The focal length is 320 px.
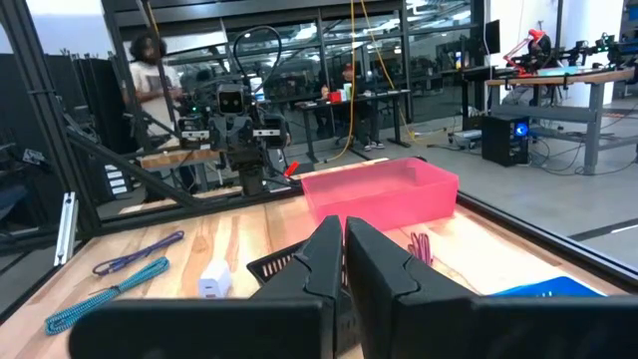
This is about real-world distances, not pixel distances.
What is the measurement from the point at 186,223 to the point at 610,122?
4.10 m

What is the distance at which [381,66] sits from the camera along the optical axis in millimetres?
4633

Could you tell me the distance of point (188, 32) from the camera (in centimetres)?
412.6

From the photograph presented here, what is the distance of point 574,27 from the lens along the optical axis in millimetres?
3311

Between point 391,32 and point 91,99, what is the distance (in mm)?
3763

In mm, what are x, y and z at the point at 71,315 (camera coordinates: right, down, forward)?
(-328, 184, 430)

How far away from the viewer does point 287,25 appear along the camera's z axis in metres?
4.48

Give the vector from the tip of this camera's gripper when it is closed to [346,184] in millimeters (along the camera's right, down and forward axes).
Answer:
(51, -3, 580)

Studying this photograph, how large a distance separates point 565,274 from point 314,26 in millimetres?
4715

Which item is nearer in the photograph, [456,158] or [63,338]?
[63,338]

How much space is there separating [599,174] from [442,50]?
265.0 centimetres

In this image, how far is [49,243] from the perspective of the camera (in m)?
0.69

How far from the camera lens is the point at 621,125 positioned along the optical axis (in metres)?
3.14

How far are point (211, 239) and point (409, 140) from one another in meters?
4.58

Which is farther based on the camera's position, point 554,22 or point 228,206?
point 554,22

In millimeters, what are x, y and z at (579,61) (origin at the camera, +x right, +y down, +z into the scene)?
(2557, -1133, 3133)

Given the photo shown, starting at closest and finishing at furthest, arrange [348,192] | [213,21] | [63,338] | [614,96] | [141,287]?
1. [63,338]
2. [141,287]
3. [348,192]
4. [614,96]
5. [213,21]

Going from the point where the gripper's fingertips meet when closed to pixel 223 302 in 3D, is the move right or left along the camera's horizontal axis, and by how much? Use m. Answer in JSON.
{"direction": "left", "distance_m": 0.021}

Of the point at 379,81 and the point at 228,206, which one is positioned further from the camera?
the point at 379,81

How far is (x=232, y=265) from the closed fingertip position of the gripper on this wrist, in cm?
43.5

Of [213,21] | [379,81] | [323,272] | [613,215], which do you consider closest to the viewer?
[323,272]

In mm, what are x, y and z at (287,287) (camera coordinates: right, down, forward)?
(-6, 21, 61)

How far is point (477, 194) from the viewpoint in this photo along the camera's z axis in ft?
8.92

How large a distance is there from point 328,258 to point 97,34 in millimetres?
3915

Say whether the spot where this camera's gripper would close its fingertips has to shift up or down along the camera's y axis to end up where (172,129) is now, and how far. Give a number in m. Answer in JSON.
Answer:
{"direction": "up", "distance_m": 0.302}

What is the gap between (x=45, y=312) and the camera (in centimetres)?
45.0

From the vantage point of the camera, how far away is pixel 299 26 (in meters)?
4.50
